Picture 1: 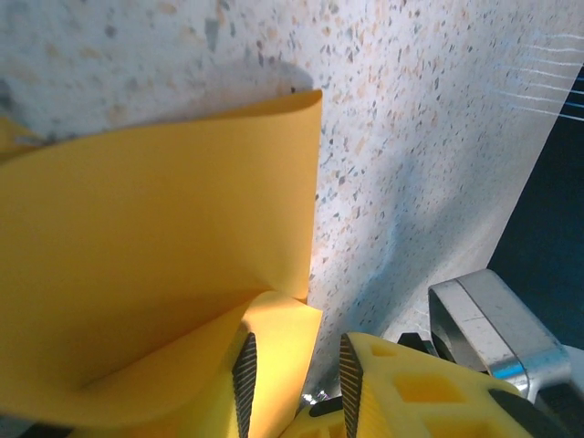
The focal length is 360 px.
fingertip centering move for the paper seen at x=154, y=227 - 25 millimetres left, then 44 millimetres up.
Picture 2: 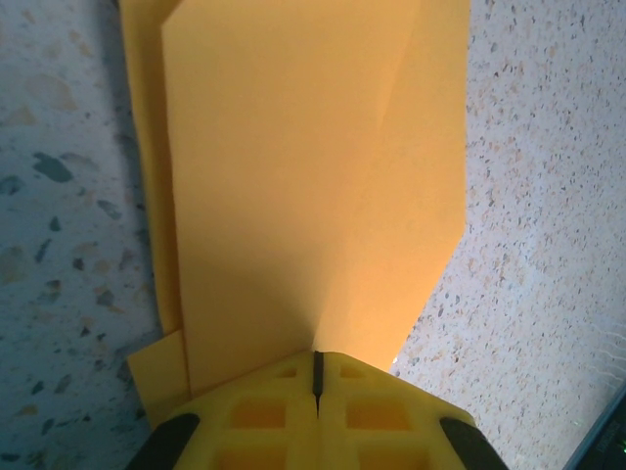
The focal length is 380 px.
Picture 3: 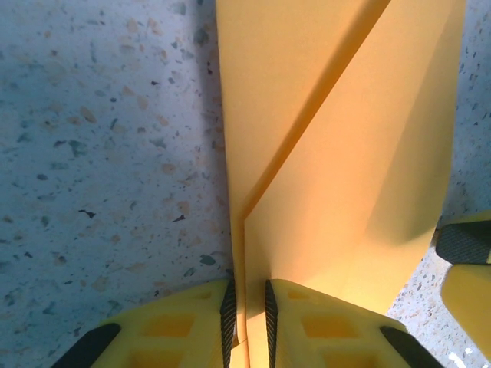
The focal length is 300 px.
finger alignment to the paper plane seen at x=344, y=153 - 29 millimetres right, then 39 millimetres up.
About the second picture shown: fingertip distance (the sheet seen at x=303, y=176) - 49 millimetres.
